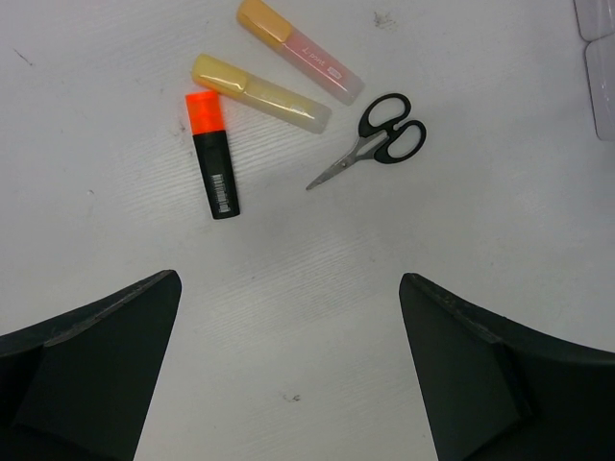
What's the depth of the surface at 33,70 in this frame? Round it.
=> Roughly 30 cm
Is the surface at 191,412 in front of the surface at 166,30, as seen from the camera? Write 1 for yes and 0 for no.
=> 0
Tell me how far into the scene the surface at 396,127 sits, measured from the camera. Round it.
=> Roughly 33 cm
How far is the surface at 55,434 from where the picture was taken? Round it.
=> Roughly 8 cm
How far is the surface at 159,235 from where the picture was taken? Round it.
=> Roughly 33 cm
